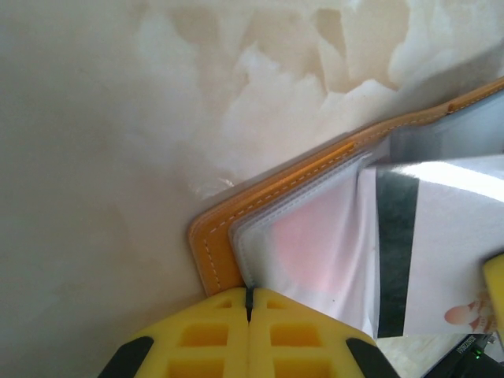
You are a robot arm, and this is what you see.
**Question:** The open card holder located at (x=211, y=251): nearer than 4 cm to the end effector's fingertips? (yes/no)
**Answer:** Yes.

